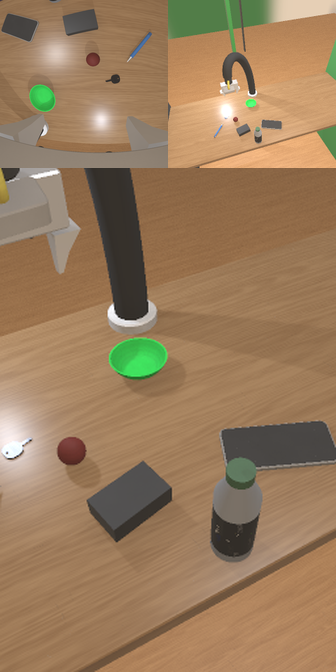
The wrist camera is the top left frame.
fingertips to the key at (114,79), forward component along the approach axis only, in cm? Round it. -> about 26 cm
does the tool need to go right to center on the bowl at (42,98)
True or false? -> false
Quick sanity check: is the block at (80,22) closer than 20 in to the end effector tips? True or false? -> true
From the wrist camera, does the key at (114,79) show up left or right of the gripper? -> right
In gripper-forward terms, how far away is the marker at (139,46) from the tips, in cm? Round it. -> about 25 cm
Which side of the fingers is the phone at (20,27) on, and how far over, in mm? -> left by 243 mm
